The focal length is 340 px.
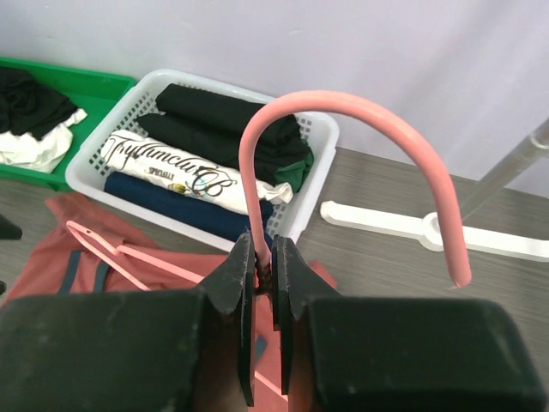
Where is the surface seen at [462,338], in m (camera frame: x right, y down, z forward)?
(0.018, 0.013, 0.032)

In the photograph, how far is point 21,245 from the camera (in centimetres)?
53.1

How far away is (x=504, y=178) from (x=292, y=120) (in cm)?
29.3

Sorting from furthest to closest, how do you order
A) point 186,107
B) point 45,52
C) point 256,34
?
point 45,52
point 186,107
point 256,34

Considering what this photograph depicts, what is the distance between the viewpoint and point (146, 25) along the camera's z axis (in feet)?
1.74

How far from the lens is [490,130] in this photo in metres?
0.50

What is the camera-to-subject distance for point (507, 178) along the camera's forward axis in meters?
0.36

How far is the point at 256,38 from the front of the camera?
0.49 m

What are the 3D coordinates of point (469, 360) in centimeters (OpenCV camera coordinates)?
(1.8, 1.4, 3.1)

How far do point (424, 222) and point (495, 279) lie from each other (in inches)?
5.29

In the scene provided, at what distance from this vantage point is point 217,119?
1.717 ft

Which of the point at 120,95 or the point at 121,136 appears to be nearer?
the point at 121,136

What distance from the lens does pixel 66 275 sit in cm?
49.5

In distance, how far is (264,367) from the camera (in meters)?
0.44

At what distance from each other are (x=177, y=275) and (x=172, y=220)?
0.10 metres

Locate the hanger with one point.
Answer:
(343, 106)

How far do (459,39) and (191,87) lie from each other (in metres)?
0.40
